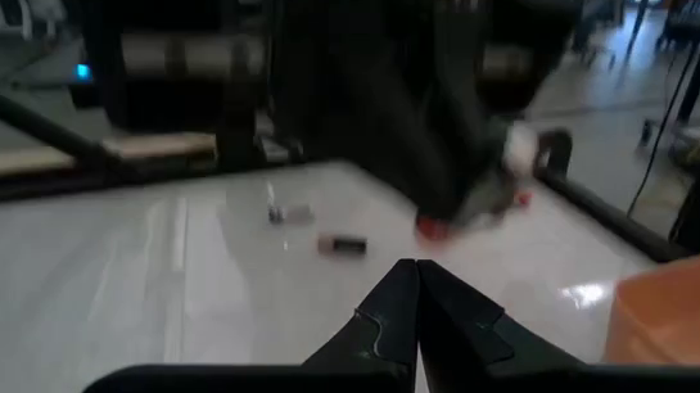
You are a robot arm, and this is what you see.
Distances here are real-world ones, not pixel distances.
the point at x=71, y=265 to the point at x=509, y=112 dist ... 15.9 in
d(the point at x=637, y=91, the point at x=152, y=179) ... 162.1 in
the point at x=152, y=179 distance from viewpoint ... 20.9 in
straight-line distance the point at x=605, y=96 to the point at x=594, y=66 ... 41.2 in
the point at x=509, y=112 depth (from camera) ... 8.0 in
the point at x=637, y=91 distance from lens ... 136.5 in
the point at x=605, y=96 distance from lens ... 134.3 in
